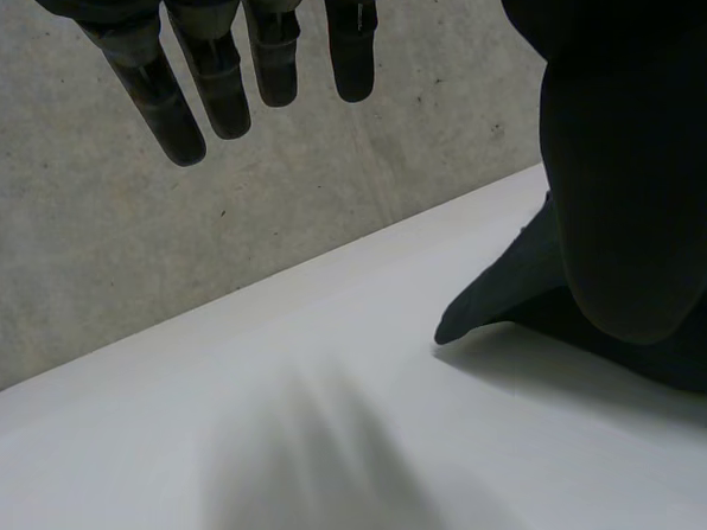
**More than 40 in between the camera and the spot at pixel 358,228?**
No.

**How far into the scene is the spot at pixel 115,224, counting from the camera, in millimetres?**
562 mm.

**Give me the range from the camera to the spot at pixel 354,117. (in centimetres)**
The camera is 62.9 cm from the spot at pixel 354,117.

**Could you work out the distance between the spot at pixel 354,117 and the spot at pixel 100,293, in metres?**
They're about 0.392 m apart.

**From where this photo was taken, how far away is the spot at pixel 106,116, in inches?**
Somewhere near 21.2 in.

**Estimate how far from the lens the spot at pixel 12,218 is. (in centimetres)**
52.8 cm, roughly.

